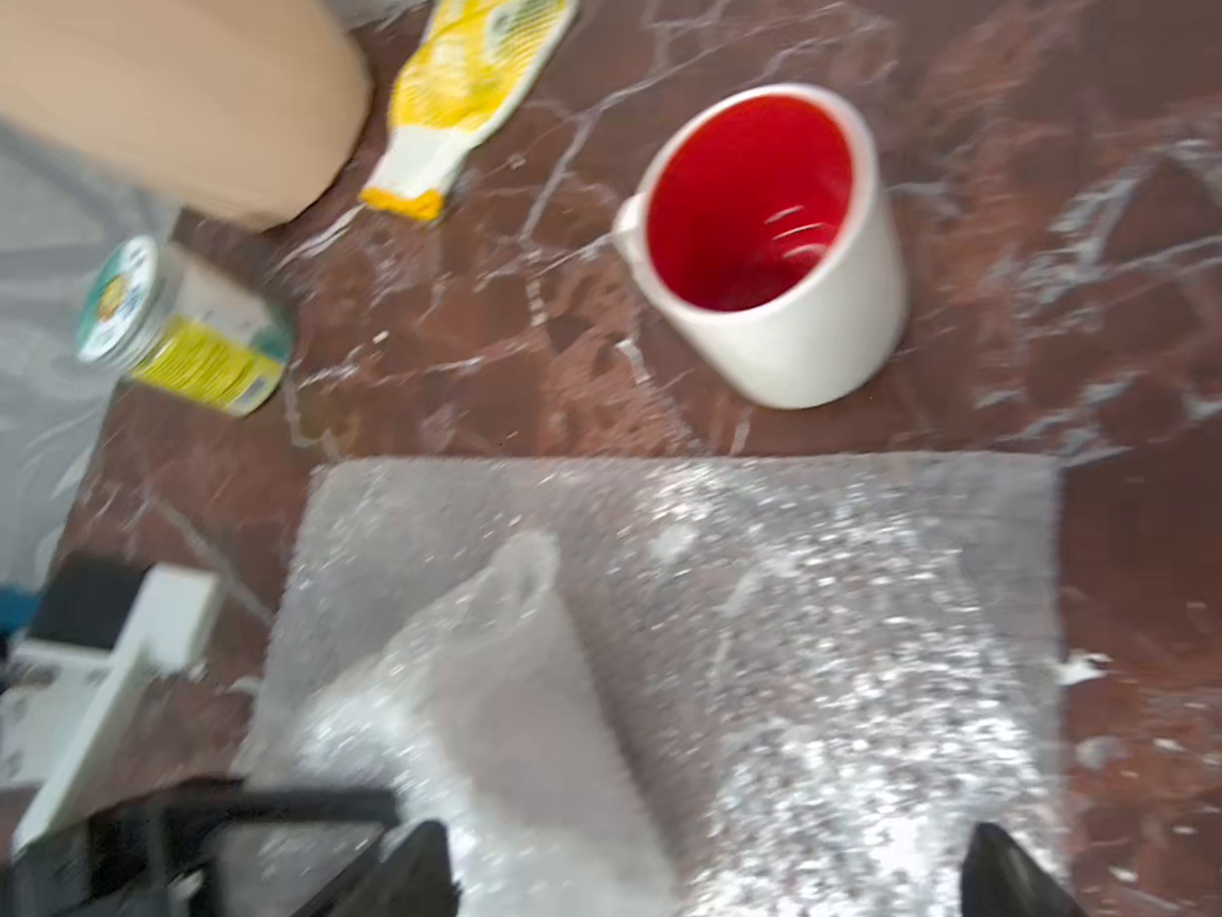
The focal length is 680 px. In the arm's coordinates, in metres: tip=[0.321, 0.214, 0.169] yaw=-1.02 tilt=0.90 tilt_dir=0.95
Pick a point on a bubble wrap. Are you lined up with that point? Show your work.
Bubble wrap: pixel (813, 609)
Where the gripper would land if lowered straight down: (908, 779)
Error right in the picture ≈ -0.030 m
Error up in the picture ≈ 0.056 m
Picture right, in the arm's axes = (cos(yaw), sin(yaw)) = (cos(-1.02), sin(-1.02)) = (0.523, -0.852)
Picture up, in the arm's axes = (-sin(yaw), cos(yaw)) = (0.852, 0.523)
Move = error right × picture right + error up × picture up = -0.030 × (0.523, -0.852) + 0.056 × (0.852, 0.523) = (0.032, 0.055) m
New position = tip + move = (0.321, 0.214) + (0.032, 0.055) = (0.353, 0.269) m
Length of the move = √(0.032² + 0.055²) = 0.064 m
Lined up (within 0.02 m)? 0.064 ≥ 0.02, so no
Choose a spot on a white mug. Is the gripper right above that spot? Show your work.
White mug: pixel (753, 233)
Where the gripper would land if lowered straight down: (908, 779)
Error right in the picture ≈ -0.038 m
Error up in the picture ≈ 0.195 m
Picture right, in the arm's axes = (cos(yaw), sin(yaw)) = (cos(-1.02), sin(-1.02)) = (0.523, -0.852)
Picture up, in the arm's axes = (-sin(yaw), cos(yaw)) = (0.852, 0.523)
Move = error right × picture right + error up × picture up = -0.038 × (0.523, -0.852) + 0.195 × (0.852, 0.523) = (0.146, 0.134) m
New position = tip + move = (0.321, 0.214) + (0.146, 0.134) = (0.467, 0.348) m
Length of the move = √(0.146² + 0.134²) = 0.198 m
Lined up (within 0.02 m)? 0.198 ≥ 0.02, so no
